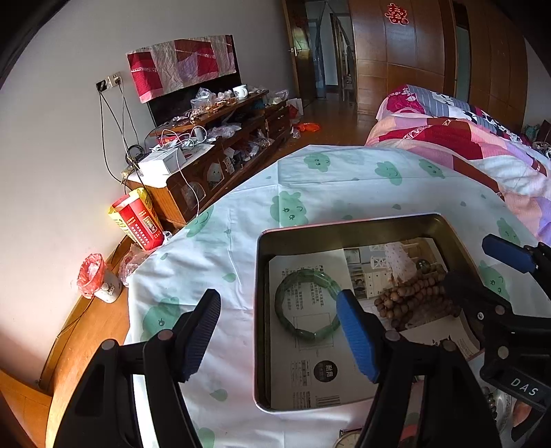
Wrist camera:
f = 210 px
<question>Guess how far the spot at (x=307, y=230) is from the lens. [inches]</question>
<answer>Approximately 7.5 inches.</answer>
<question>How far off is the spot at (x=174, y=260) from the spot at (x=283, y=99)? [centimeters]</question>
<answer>Approximately 177.5 centimeters.</answer>
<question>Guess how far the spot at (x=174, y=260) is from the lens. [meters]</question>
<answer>About 0.228 meters from the camera.</answer>
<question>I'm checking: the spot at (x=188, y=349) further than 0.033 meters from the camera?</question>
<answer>Yes</answer>
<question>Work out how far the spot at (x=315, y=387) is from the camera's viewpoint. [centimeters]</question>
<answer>Somewhere near 13.1 centimeters.</answer>
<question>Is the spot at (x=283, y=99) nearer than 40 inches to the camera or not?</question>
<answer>No</answer>
